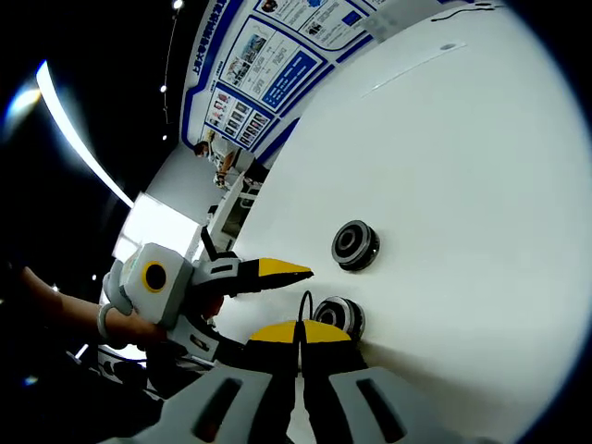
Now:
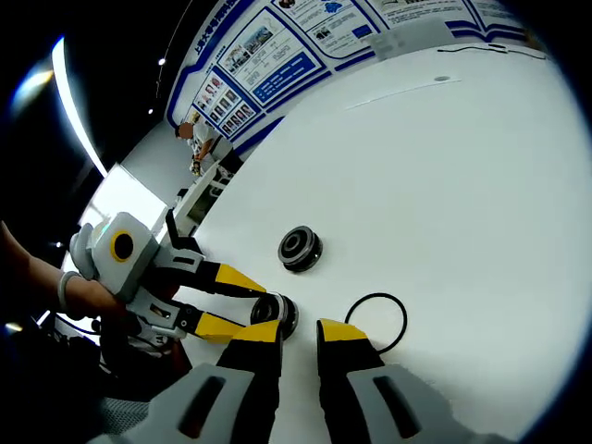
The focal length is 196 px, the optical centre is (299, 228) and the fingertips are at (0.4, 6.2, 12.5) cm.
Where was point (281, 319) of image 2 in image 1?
[349, 324]
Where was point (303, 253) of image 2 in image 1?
[362, 250]
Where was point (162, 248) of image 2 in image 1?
[196, 269]
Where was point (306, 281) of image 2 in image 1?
[368, 280]
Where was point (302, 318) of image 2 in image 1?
[369, 321]
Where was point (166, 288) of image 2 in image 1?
[209, 304]
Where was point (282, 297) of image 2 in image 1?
[346, 301]
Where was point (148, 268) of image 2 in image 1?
[187, 289]
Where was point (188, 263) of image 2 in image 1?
[226, 269]
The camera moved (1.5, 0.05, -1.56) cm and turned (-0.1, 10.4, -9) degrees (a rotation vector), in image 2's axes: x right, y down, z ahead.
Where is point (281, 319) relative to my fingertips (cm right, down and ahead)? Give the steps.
Same point in image 1: (349, 324)
Lens distortion: too large to triangulate
Depth ≈ 14.0 cm
Right of the camera ≈ -1.4 cm
Down from the camera ≈ 7.0 cm
From the fingertips = (right, down, depth) - fingertips = (-1.4, 7.0, 14.0) - (0.4, 6.2, 12.5) = (-1.8, 0.8, 1.5) cm
If I closed now, would that point be between the fingertips? maybe
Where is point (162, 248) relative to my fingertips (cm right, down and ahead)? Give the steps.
Same point in image 1: (196, 269)
Lens distortion: too large to triangulate
Depth ≈ 16.9 cm
Right of the camera ≈ -14.5 cm
Down from the camera ≈ 2.0 cm
From the fingertips = (right, down, depth) - fingertips = (-14.5, 2.0, 16.9) - (0.4, 6.2, 12.5) = (-14.9, -4.2, 4.4) cm
If I closed now, would that point be between the fingertips? no
